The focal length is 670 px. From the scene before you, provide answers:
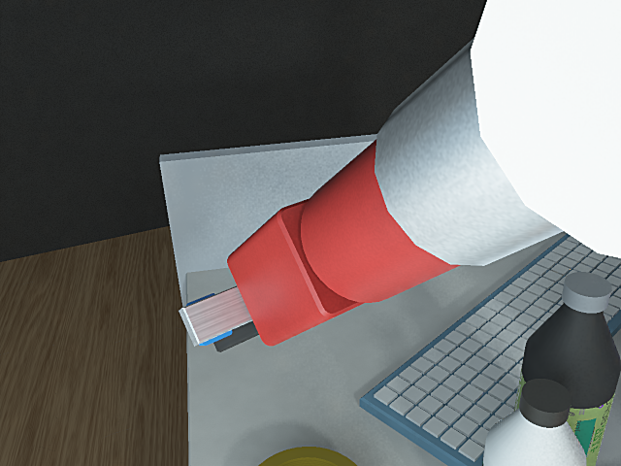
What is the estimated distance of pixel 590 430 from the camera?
478 mm

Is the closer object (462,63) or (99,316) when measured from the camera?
(462,63)

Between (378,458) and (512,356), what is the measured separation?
0.181 meters

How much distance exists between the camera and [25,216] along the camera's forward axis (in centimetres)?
250.1

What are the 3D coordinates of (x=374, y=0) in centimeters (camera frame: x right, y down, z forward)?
(24.9, -91.2, 261.9)

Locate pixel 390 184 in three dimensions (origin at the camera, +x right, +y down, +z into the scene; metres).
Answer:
(0.019, -0.011, 0.159)

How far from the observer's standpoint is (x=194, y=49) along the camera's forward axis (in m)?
2.446

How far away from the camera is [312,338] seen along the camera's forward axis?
2.394ft

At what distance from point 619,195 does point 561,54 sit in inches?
0.93

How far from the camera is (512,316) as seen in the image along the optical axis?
0.724m

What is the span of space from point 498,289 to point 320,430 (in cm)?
28.5

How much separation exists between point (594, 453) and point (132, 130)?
7.396 feet

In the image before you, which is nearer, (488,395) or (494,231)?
(494,231)

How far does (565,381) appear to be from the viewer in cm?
45.8

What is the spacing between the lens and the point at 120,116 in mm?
2458

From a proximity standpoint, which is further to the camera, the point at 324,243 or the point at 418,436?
the point at 418,436

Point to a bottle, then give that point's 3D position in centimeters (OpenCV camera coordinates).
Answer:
[578,357], at (18.2, 8.5, 45.4)

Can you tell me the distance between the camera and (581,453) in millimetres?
432
